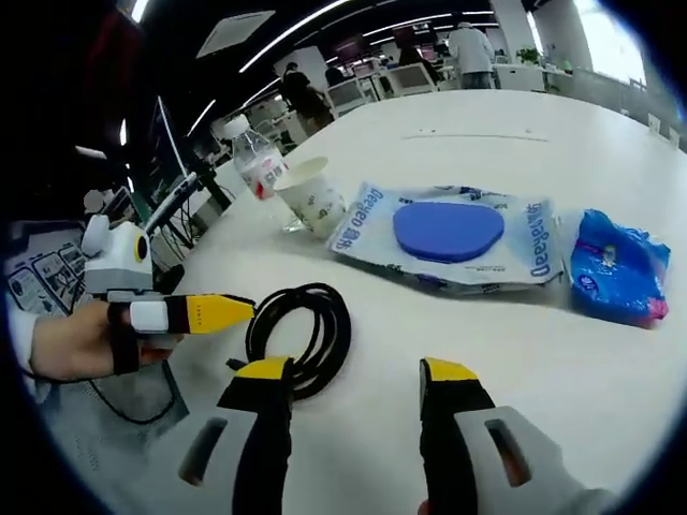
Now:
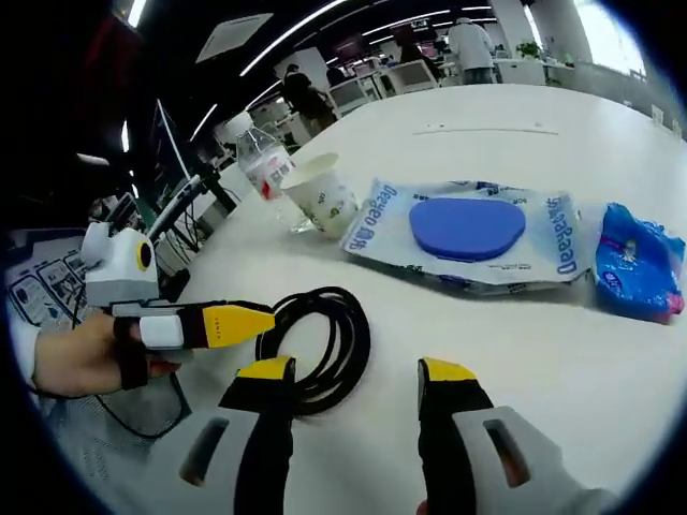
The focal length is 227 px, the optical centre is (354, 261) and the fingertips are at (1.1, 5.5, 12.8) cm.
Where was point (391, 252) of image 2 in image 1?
[374, 252]
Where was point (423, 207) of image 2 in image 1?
[407, 211]
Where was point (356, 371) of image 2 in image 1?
[337, 361]
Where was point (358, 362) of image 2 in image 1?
[339, 352]
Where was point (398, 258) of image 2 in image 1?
[381, 257]
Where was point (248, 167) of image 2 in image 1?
[243, 168]
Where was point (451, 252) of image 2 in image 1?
[430, 253]
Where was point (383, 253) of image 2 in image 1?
[367, 253]
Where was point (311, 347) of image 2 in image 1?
[297, 338]
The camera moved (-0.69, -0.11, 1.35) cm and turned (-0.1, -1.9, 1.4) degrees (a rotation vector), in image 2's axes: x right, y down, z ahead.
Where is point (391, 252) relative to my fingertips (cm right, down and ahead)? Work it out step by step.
In image 1: (374, 252)
Lens distortion: small
Corrected for the turn = (374, 252) rotated by (0.1, 1.9, -1.4) degrees = (381, 251)
Parallax in x = 381 - 391 = -10 px
Pixels from centre = 381 - 354 = 27 px
Depth = (focal length × move right - pixels from centre × move ahead) / parallax = (227 × (-0.69) - 27 × 1.35) / (-10) = (-156.63 - 36.45) / (-10) = -193.08 / (-10) = 19.3 cm
Right of the camera = (x - centre x) × depth / focal length = (391 - 354) × 19.3 / 227 = 3.1 cm
Down from the camera = (y - centre y) × depth / focal length = (252 - 261) × 19.3 / 227 = -0.8 cm
From the fingertips = (right, down, depth) - fingertips = (3.1, -0.8, 19.3) - (1.1, 5.5, 12.8) = (2.0, -6.3, 6.5) cm
Between the fingers? no
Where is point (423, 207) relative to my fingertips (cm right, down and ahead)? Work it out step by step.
In image 1: (407, 211)
Lens distortion: small
Corrected for the turn = (407, 211) rotated by (0.1, 1.9, -1.4) degrees = (414, 209)
Parallax in x = 414 - 423 = -9 px, too small to triangulate
Depth by eye ≈ 21.1 cm
Right of the camera ≈ 6.8 cm
Down from the camera ≈ -5.3 cm
From the fingertips = (right, down, depth) - fingertips = (6.8, -5.3, 21.1) - (1.1, 5.5, 12.8) = (5.7, -10.8, 8.3) cm
Between the fingers? no
